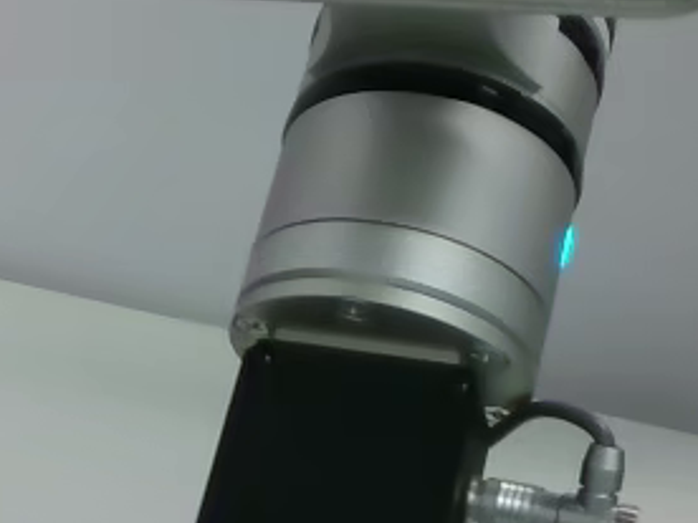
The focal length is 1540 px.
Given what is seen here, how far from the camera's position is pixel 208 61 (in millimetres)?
857

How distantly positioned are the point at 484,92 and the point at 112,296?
64.0cm

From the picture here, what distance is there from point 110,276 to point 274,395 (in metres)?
0.643

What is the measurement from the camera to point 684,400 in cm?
87.6

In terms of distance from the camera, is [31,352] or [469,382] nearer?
[469,382]

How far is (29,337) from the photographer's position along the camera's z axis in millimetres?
795

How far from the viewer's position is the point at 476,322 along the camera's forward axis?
0.259 meters

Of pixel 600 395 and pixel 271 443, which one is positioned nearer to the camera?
pixel 271 443

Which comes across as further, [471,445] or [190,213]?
[190,213]

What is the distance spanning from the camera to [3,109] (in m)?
0.873

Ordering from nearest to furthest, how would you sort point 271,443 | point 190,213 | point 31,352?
1. point 271,443
2. point 31,352
3. point 190,213

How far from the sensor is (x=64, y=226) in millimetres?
886

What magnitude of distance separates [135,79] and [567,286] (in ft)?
0.868

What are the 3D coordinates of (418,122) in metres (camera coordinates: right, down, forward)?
(0.012, -0.024, 0.271)

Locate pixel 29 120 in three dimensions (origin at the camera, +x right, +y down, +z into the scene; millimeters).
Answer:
(-182, -82, 874)

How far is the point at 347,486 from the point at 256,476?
0.59 inches

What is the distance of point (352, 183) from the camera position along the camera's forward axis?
26.9cm

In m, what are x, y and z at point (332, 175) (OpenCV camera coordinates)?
(-0.003, -0.015, 0.272)

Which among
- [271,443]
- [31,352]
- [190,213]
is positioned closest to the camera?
[271,443]

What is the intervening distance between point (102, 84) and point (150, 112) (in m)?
0.031

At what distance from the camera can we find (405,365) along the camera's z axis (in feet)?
0.859

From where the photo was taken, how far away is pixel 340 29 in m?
0.287

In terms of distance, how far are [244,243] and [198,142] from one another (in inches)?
2.47
